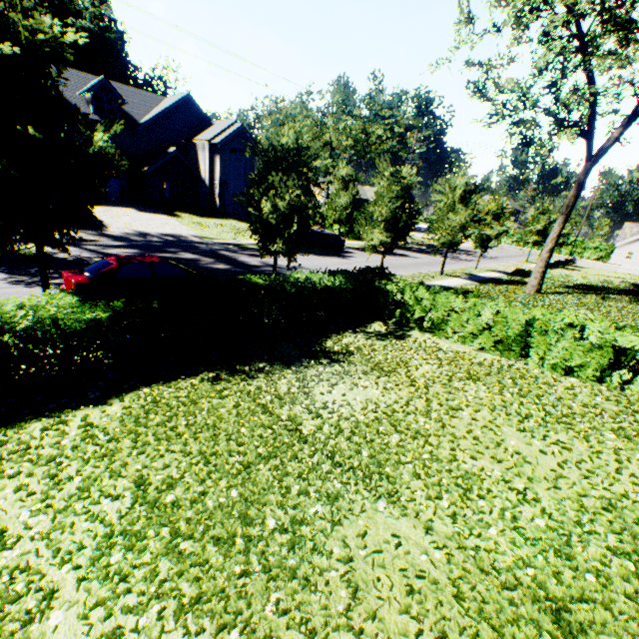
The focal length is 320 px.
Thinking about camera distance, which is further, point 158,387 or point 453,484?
point 158,387

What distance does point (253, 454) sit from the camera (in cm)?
465

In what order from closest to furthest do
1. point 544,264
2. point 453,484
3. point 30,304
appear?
point 453,484
point 30,304
point 544,264

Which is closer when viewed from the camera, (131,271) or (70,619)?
(70,619)

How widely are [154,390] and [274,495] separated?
370 centimetres

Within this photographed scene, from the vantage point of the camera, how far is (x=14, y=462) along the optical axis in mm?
4457

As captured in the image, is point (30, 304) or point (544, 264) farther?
point (544, 264)

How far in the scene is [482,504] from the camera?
13.0ft

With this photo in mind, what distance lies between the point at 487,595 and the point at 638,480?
3257mm

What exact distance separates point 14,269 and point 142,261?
6996mm

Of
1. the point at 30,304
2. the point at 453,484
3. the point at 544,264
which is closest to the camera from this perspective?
the point at 453,484

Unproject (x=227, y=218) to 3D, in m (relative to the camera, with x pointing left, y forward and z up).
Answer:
(9.86, 34.09, 10.81)

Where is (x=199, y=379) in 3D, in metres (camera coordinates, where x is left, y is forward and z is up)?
(2.61, 6.92, -1.31)

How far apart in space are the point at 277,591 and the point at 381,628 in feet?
3.23

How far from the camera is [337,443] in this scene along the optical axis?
505 centimetres

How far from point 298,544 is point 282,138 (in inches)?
435

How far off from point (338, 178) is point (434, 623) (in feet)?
101

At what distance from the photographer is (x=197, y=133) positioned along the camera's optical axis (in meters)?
34.3

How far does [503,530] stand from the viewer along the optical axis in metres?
3.64

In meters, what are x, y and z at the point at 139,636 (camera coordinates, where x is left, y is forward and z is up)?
(1.49, 2.64, -2.62)

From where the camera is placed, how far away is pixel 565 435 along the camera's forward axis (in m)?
5.66

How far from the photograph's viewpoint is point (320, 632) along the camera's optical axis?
8.81 ft

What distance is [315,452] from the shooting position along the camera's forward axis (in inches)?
191
